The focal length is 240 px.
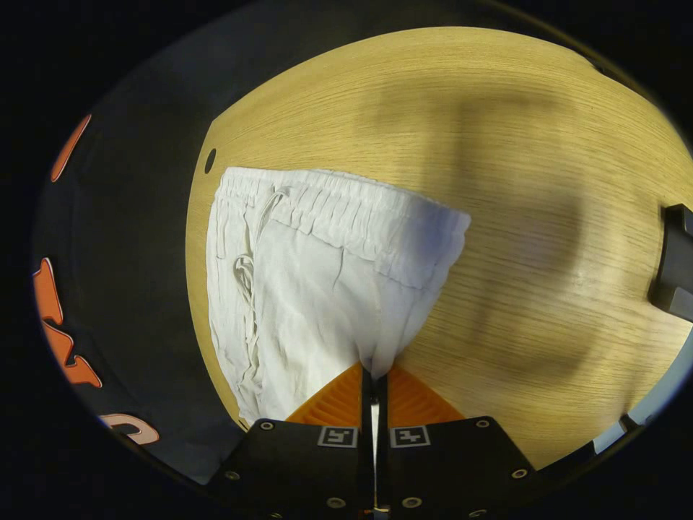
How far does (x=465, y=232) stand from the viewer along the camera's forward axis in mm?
100

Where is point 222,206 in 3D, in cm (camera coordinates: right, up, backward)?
(-16.2, 7.8, -26.3)

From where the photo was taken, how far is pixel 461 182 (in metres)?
0.099

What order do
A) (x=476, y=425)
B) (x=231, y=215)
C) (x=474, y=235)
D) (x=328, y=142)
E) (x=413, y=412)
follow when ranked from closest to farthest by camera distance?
(x=476, y=425) < (x=413, y=412) < (x=474, y=235) < (x=328, y=142) < (x=231, y=215)

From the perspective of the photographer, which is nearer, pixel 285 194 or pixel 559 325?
pixel 559 325

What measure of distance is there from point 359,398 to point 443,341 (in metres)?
0.056

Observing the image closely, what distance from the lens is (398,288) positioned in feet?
0.379

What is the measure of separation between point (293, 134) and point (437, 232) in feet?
0.564

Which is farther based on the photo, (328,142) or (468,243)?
(328,142)

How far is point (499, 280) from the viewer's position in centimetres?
9.0

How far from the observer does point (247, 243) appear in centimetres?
21.7

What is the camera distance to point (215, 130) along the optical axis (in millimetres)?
377

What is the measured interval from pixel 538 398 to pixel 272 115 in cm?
37.2

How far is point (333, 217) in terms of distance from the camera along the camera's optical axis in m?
0.142

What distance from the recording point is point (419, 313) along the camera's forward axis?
0.373 feet

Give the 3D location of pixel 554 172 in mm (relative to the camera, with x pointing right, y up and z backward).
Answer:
(95, 48, -67)

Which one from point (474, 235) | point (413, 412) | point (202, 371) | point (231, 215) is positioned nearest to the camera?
point (413, 412)

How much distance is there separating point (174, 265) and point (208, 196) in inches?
10.45

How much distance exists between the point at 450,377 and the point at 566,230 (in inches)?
4.21

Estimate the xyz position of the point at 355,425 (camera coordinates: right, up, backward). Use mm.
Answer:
(1, -74, -70)

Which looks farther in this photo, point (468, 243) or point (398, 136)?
point (398, 136)

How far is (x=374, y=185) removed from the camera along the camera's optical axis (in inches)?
5.02

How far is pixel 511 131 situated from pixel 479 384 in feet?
0.511
